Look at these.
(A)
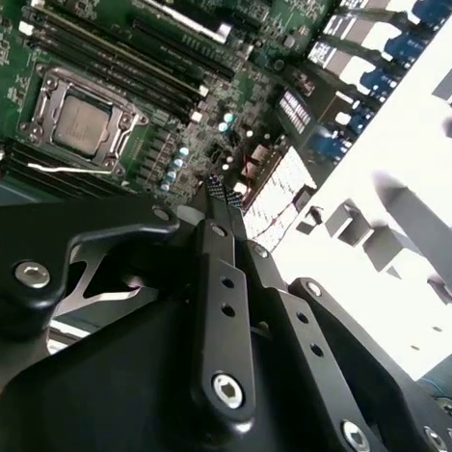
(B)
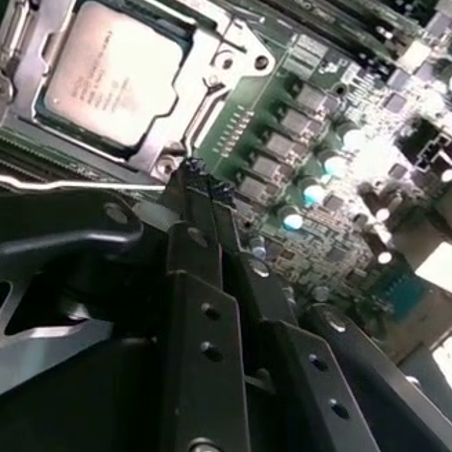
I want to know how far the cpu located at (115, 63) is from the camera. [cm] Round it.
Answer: 19
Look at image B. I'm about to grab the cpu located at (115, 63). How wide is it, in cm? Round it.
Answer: 4
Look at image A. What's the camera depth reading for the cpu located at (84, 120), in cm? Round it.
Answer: 33
